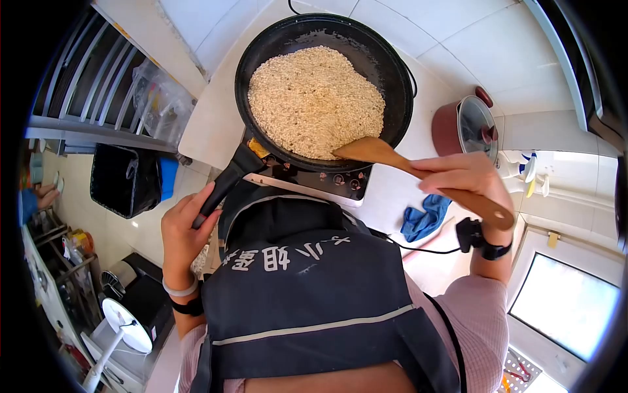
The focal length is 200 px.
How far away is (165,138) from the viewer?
758 millimetres

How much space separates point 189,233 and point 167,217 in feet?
0.133

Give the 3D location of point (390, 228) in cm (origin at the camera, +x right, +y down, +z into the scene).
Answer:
(18.5, 7.7, 55.1)

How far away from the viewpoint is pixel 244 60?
262mm

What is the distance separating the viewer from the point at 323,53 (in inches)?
13.83

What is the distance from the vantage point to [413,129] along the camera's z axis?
0.647 meters

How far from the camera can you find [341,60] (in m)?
0.365

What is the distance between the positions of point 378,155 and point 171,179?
134.5 centimetres

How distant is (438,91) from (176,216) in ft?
2.681

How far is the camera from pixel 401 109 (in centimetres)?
35.3

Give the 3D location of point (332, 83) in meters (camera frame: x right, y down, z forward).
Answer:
(0.015, -0.235, 0.350)

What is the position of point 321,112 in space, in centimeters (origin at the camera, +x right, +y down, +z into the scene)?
(-0.7, -17.0, 36.1)

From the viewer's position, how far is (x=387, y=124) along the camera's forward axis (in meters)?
0.377

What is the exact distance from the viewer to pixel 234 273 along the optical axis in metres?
0.226

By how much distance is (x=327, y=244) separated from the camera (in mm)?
248

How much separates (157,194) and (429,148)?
4.407ft
